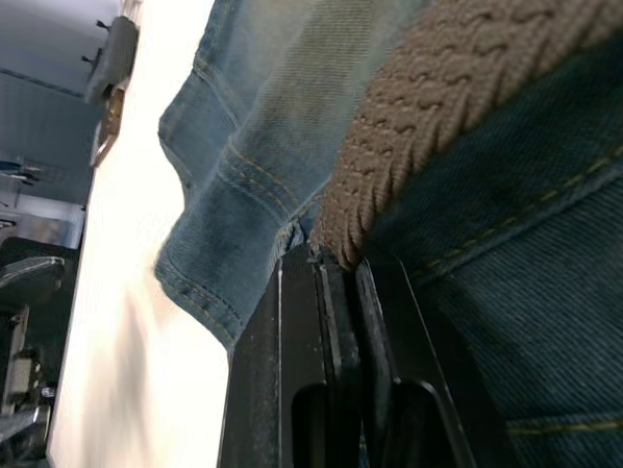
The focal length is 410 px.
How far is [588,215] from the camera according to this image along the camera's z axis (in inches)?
2.77

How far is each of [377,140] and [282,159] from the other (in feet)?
0.223

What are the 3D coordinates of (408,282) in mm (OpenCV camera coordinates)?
(18, 9, 75)

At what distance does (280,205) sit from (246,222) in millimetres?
19

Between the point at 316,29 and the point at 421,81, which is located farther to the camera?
the point at 316,29

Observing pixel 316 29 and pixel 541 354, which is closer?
pixel 541 354

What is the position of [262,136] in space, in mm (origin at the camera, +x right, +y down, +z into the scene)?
(-18, -36, 147)

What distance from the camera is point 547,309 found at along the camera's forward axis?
7.6 cm

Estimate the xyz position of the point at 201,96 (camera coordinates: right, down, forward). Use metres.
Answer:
(-0.068, -0.085, 0.247)

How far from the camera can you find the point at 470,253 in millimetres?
84

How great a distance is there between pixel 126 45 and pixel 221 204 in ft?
1.908

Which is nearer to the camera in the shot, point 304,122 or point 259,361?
point 259,361

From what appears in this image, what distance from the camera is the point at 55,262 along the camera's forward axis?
0.226m

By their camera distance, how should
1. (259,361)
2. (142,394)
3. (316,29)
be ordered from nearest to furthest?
(259,361), (316,29), (142,394)

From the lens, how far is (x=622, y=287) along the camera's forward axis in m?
0.067

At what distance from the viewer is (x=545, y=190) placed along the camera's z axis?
0.244 feet

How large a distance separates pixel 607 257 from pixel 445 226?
0.093ft

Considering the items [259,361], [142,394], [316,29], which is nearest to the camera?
[259,361]

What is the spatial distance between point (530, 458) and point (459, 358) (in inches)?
1.14

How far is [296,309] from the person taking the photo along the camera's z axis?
6.6 centimetres

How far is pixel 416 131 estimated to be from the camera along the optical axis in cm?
7.2

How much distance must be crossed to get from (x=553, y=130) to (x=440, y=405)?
0.168 feet

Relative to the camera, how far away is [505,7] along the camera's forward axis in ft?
0.204
